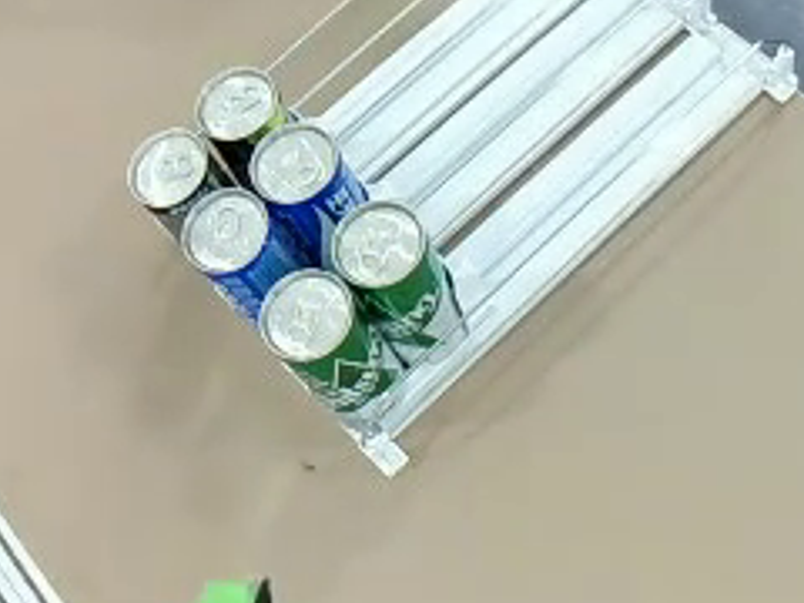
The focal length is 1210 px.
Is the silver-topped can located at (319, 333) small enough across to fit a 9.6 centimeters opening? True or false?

true

